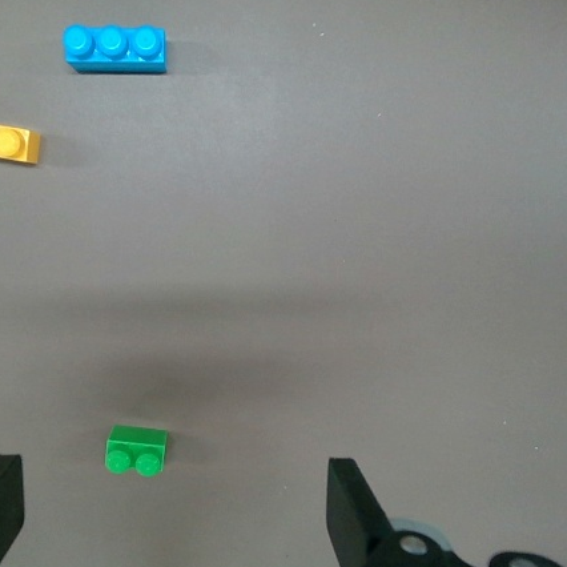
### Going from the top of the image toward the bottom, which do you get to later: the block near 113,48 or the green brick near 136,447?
The green brick

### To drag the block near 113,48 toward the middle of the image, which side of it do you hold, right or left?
Right

